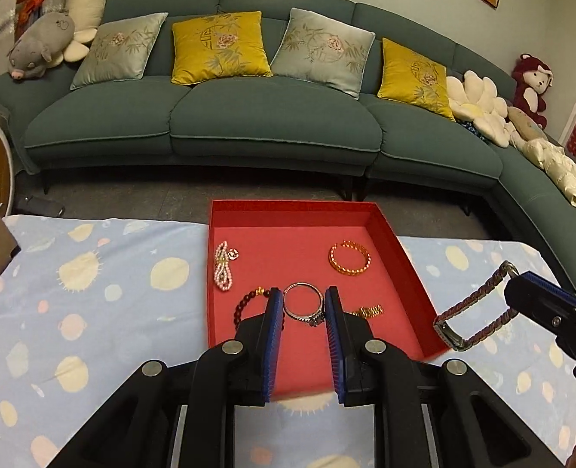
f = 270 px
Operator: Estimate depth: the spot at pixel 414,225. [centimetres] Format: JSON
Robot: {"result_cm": 107.3}
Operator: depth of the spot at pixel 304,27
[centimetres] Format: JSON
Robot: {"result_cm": 94.2}
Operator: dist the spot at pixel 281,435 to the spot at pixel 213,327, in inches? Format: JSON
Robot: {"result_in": 5.0}
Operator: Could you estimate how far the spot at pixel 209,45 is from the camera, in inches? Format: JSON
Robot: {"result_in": 34.2}
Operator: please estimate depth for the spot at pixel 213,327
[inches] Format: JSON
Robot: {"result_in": 9.9}
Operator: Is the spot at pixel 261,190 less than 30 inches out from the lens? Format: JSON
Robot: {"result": false}
